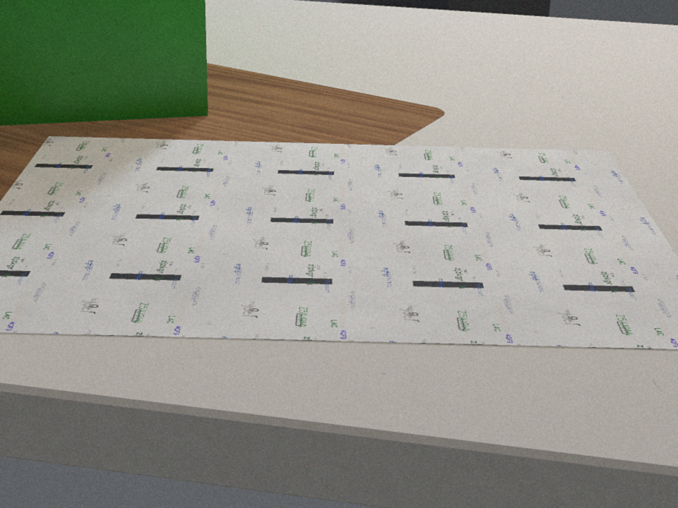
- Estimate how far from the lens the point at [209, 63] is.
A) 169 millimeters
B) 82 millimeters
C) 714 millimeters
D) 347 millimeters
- C
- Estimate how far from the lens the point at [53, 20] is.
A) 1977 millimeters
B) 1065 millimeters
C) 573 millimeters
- C
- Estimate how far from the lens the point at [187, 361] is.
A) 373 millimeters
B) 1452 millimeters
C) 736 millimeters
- A
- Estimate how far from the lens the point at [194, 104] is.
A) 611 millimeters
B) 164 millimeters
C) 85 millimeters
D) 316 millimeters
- A
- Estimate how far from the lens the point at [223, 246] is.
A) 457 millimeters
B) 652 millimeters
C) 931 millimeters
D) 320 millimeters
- A
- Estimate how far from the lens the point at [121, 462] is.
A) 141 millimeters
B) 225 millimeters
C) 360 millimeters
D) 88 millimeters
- C
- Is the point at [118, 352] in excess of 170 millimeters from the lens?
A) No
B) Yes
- B
